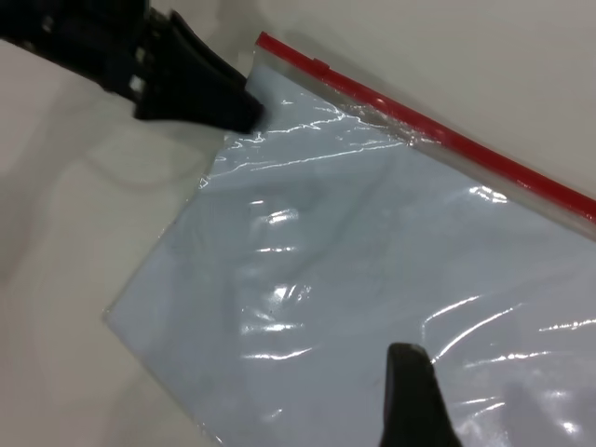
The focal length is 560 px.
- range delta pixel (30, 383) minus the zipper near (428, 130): 0.065 m
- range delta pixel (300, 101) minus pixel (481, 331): 0.090 m
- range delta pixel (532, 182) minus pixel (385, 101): -0.052 m
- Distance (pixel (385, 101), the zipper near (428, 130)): 0.037 m
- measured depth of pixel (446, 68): 0.356 m
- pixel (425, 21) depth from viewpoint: 0.372 m
